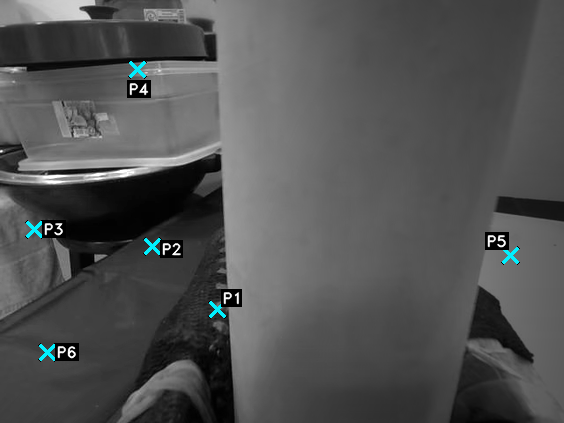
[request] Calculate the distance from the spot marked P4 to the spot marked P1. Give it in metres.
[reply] approximately 0.499 metres
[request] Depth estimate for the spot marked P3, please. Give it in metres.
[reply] approximately 0.608 metres
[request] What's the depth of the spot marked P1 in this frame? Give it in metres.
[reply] approximately 0.063 metres
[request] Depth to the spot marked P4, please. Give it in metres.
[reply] approximately 0.478 metres
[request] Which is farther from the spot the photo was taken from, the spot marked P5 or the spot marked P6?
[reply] the spot marked P5
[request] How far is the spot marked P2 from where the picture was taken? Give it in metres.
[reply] approximately 0.403 metres
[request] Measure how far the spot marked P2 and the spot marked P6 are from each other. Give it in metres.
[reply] approximately 0.157 metres
